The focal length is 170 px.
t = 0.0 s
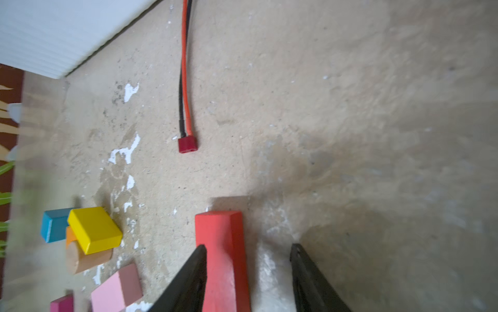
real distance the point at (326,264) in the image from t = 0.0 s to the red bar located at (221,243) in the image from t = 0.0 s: 59 mm
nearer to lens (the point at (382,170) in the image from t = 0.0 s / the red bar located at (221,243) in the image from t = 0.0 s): the point at (382,170) in the image from t = 0.0 s
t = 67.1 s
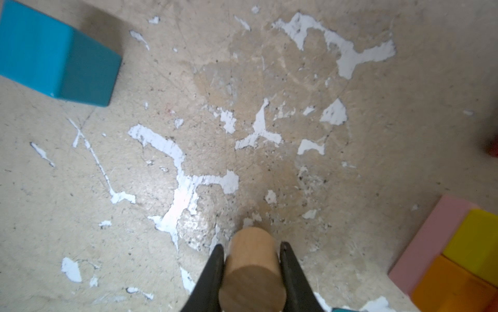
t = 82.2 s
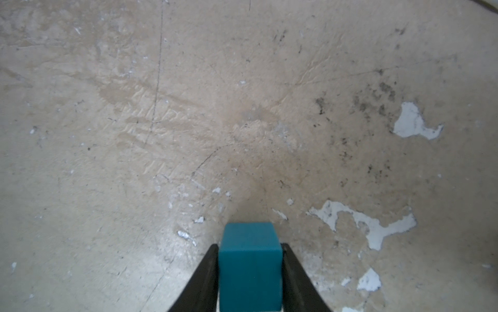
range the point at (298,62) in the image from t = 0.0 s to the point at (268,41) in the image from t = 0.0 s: 27 mm
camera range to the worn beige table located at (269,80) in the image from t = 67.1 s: 102 mm
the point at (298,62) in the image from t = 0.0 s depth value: 107 mm
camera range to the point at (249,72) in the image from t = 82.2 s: 107 mm
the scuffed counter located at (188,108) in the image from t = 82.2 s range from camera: 106 mm
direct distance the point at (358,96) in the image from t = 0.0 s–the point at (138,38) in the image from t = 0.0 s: 237 mm
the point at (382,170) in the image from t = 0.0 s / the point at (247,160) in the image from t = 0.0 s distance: 73 mm
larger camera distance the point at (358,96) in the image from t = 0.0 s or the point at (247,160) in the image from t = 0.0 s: the point at (247,160) in the image from t = 0.0 s
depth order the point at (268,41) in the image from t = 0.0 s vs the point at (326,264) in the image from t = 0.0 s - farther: the point at (268,41) in the image from t = 0.0 s
